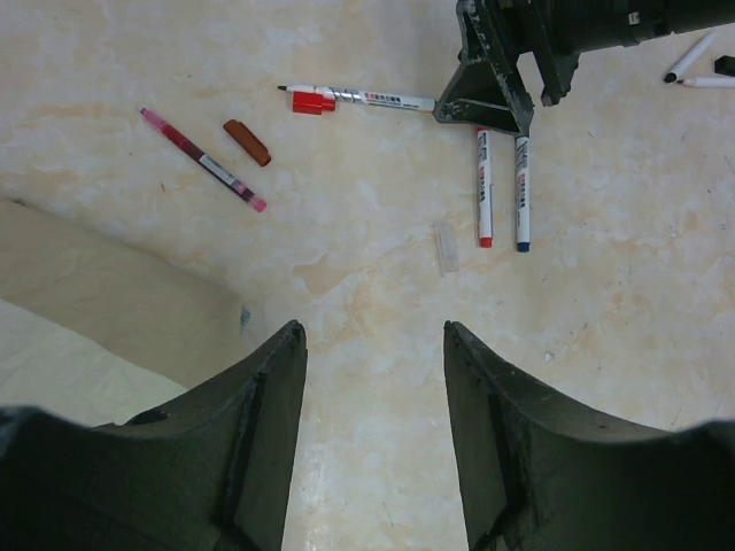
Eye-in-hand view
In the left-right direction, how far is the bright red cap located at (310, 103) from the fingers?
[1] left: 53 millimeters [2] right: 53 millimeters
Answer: 1
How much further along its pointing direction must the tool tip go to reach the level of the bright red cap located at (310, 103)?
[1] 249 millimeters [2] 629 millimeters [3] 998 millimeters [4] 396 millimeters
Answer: 1
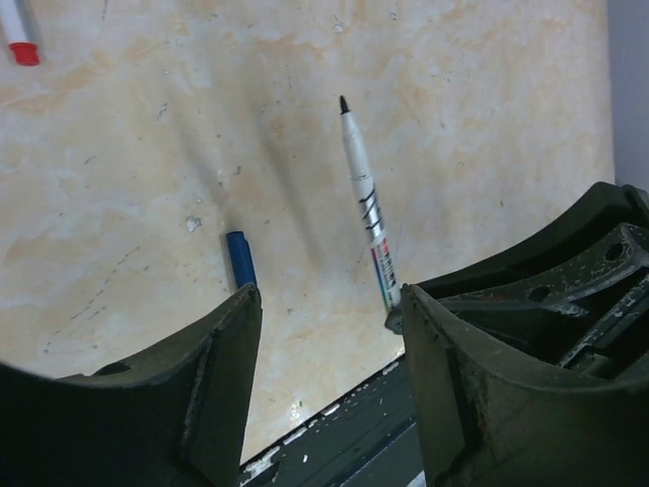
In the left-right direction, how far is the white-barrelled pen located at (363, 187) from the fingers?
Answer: Right: 14 millimeters
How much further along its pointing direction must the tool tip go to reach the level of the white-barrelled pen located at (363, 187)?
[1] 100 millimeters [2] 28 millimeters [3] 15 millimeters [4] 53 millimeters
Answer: 4
